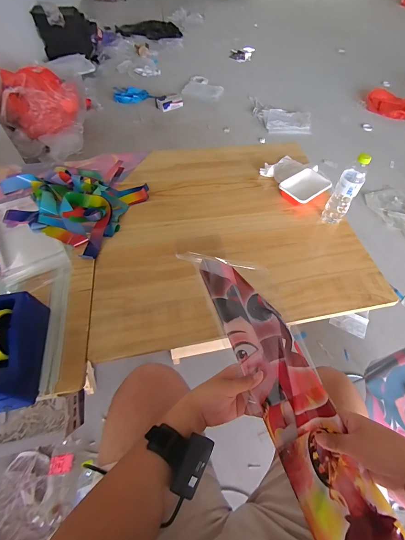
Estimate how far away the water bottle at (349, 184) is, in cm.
80.2
